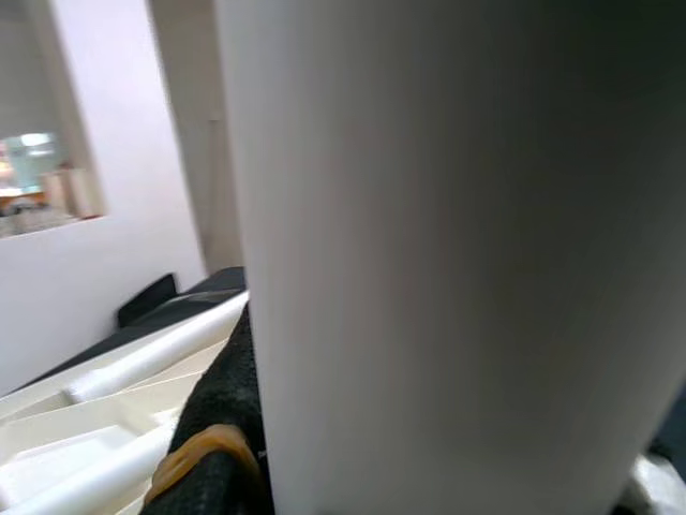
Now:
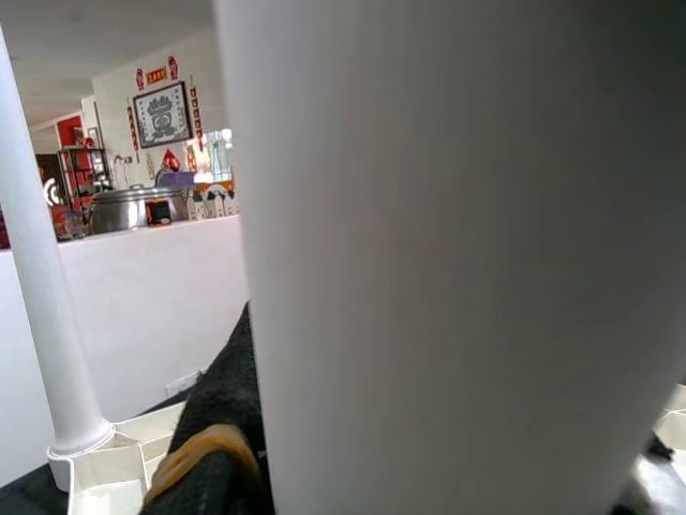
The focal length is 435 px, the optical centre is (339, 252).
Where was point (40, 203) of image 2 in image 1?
out of view
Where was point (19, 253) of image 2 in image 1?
out of view
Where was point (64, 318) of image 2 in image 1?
out of view
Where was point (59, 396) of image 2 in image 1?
out of view
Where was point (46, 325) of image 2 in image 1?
out of view
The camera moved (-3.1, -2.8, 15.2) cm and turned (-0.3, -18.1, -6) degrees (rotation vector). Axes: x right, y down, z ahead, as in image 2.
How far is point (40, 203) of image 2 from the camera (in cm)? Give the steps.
Same point in image 1: out of view, so can't triangulate
Estimated depth ~ 38.8 cm
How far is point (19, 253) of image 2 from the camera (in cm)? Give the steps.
Same point in image 1: out of view, so can't triangulate
Estimated depth ~ 37.7 cm
